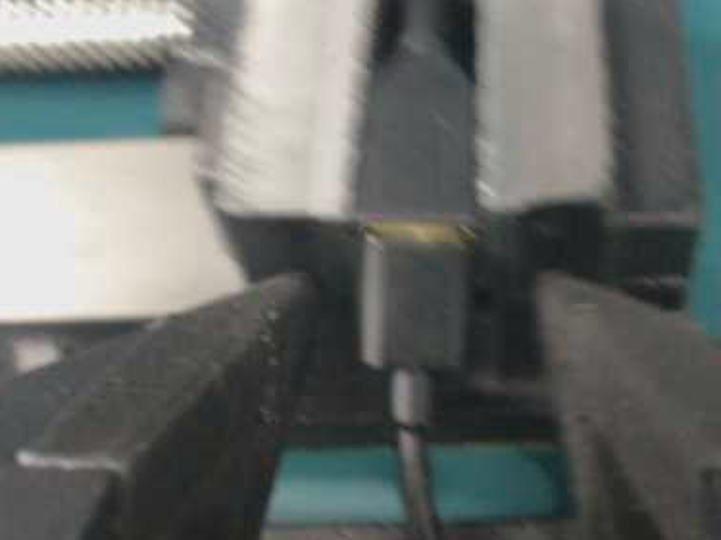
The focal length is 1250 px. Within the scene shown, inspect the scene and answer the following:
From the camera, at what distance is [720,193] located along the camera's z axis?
0.223 meters

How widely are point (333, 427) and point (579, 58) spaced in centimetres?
6.7

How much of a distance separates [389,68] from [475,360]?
44 millimetres

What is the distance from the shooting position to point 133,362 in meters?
0.111

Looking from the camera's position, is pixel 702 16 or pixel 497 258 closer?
pixel 497 258

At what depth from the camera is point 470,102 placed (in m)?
0.167

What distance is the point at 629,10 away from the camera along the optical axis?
18.1 centimetres

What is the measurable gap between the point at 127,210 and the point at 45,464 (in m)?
0.112

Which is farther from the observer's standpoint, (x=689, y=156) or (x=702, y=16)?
(x=702, y=16)

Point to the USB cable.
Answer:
(412, 296)

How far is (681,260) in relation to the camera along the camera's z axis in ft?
0.547

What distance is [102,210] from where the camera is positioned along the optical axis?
0.643 ft

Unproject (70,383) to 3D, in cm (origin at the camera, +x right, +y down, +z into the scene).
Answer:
(-2.4, 0.9, 10.4)

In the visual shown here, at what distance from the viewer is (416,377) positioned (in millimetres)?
165

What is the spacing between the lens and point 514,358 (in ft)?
0.590

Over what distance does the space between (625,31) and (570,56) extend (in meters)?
0.017

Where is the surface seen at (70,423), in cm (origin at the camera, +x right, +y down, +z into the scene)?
(-2.2, 1.1, 9.4)
